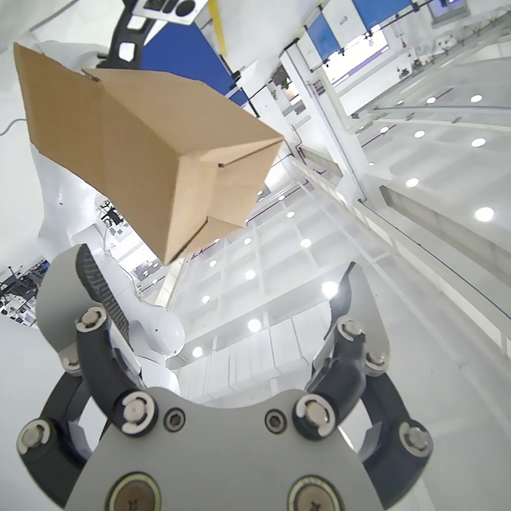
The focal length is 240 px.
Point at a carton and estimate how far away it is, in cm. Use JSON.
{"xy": [137, 154], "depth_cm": 12.5}
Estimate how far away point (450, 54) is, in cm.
491.3
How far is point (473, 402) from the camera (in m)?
2.81
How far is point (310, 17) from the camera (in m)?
4.44
